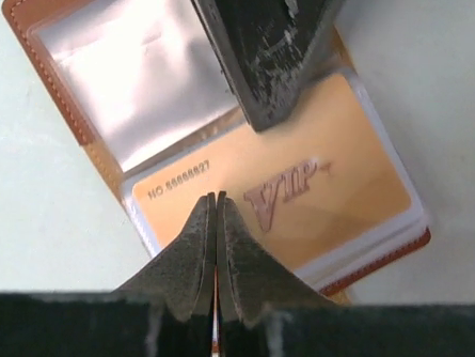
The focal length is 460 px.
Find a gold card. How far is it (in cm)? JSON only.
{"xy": [305, 174], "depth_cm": 16.2}
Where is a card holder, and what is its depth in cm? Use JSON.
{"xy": [105, 22], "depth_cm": 16.4}
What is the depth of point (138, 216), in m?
0.163
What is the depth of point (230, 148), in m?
0.161
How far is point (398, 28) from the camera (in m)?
0.175
